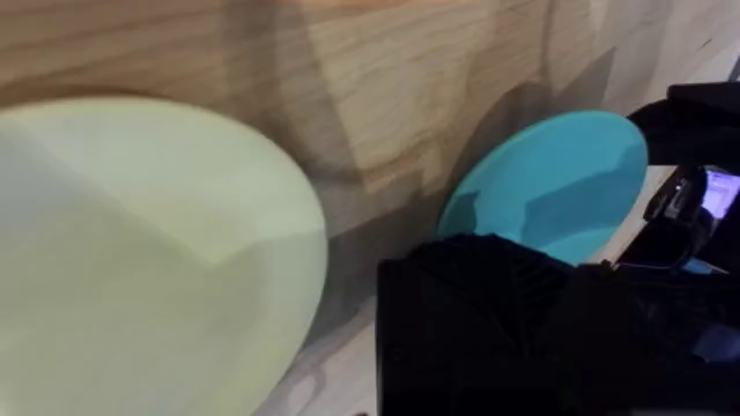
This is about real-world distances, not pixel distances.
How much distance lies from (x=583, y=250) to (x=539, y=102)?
80 mm

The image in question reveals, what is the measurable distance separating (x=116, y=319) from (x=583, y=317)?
13.8 cm

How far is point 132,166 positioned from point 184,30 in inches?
1.16

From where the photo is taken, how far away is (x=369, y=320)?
19.0cm

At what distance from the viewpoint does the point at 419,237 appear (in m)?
0.189

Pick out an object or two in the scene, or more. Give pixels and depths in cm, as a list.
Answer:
- cream-yellow plate (138,242): 9.3 cm

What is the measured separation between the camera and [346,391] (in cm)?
20.2

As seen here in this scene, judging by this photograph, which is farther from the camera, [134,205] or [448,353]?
[448,353]

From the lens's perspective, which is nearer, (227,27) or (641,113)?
(227,27)

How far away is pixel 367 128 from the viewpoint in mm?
135

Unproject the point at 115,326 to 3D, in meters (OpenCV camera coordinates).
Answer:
(-0.059, 0.027, 0.098)

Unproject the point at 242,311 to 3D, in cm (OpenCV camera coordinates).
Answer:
(-3.6, 2.9, 12.3)

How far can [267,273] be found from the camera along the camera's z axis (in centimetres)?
12.2

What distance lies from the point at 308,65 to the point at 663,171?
701 millimetres

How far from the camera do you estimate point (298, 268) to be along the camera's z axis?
5.03 inches

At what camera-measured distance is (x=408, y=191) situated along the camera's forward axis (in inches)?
6.59

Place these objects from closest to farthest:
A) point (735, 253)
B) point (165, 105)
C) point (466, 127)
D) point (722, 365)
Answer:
1. point (165, 105)
2. point (722, 365)
3. point (466, 127)
4. point (735, 253)

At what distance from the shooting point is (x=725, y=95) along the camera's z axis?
218mm
